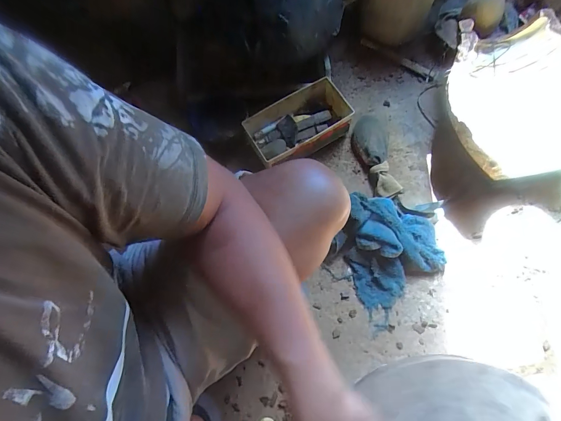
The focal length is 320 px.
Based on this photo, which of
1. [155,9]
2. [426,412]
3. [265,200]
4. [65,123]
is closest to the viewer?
[65,123]

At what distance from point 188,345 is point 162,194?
0.827 feet

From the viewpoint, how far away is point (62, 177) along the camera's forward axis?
194 mm

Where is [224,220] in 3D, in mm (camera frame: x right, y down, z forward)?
(-56, 10, 331)

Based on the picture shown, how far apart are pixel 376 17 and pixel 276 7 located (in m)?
0.28

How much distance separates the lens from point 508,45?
2.404ft

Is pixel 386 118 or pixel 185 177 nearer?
pixel 185 177

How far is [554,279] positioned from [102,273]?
0.90m

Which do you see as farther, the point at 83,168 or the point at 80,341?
the point at 80,341

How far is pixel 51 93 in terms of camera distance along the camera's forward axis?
0.19 meters

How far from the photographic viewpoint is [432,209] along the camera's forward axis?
752 millimetres

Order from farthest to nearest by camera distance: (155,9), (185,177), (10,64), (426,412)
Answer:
(155,9) > (426,412) > (185,177) > (10,64)

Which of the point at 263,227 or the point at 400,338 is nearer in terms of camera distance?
the point at 263,227

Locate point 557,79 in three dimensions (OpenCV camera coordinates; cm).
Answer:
(63.7, -30.1, 72.8)

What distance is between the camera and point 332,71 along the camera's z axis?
32.26 inches

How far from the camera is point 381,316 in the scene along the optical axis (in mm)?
714

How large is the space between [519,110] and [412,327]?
591 mm

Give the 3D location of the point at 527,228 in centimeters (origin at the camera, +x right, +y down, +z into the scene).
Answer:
(57.7, 4.2, 73.8)

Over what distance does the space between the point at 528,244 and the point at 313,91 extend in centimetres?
61.3

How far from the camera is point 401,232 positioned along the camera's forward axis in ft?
2.27

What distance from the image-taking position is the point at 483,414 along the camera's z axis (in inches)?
16.59

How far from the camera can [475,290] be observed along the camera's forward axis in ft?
2.41

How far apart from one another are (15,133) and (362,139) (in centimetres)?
72.4
